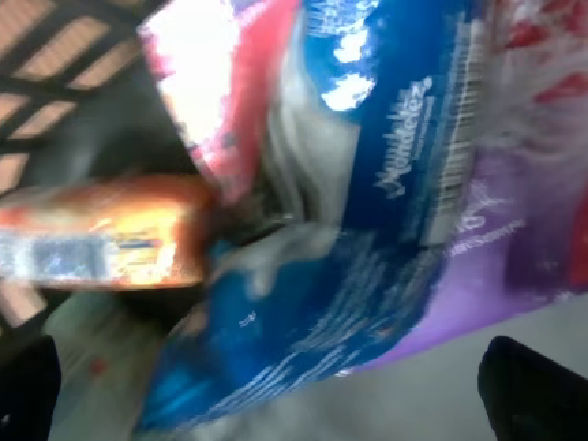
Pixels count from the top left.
An arrow in the image starts at the barcode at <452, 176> and ends at the barcoded blue packet at <319, 292>. Ignoring vertical movement, which way does it point, left or right?
(A) right (B) left
=> B
Would sliding the barcoded blue packet at <319, 292> a little rightward in the image bring it nearer to the barcode?
(A) no (B) yes
=> B
